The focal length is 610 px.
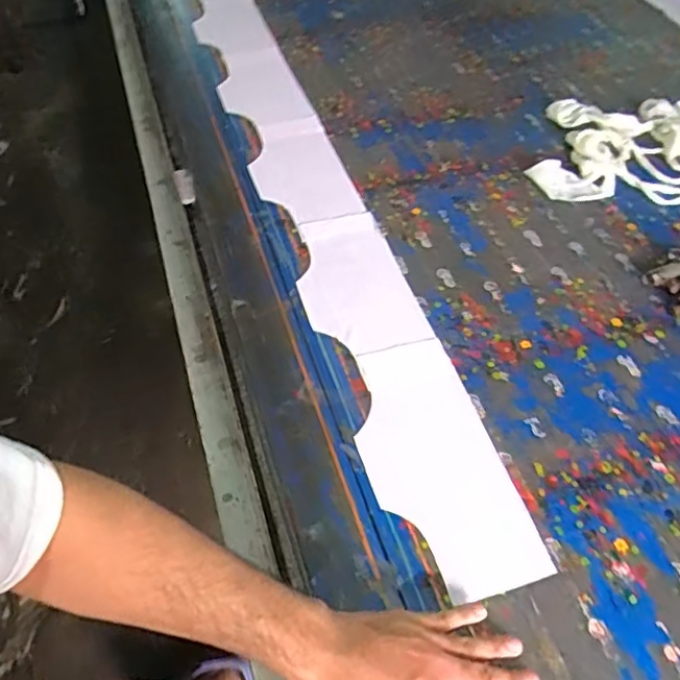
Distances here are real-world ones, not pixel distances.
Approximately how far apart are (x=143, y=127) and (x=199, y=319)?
470 mm

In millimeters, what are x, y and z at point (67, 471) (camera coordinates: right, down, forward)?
(-178, 86, 401)

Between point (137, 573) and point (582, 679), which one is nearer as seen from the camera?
point (137, 573)

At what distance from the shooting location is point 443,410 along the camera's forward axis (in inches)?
26.70

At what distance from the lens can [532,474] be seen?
63.5 centimetres

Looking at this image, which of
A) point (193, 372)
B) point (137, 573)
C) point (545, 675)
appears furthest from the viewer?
point (193, 372)

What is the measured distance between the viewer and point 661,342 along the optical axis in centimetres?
76.7

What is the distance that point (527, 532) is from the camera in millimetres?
595

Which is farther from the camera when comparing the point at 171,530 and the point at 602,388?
the point at 602,388

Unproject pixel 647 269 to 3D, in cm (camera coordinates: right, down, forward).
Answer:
(42.3, -9.7, 84.6)

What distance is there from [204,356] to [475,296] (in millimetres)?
348

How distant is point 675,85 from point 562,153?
15.78 inches

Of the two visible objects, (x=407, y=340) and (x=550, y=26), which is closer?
(x=407, y=340)

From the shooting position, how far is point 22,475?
1.161 ft

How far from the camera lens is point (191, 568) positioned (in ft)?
1.38

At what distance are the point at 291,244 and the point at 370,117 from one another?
1.149 feet

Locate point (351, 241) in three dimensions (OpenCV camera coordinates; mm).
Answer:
(17, -136, 849)

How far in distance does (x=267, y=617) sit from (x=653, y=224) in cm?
80.4

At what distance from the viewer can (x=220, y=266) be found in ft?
2.80

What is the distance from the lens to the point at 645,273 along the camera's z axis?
2.736ft

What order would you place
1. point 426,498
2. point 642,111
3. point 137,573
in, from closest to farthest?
point 137,573 → point 426,498 → point 642,111

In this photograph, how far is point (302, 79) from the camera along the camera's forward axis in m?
1.11

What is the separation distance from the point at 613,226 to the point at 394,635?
0.69m
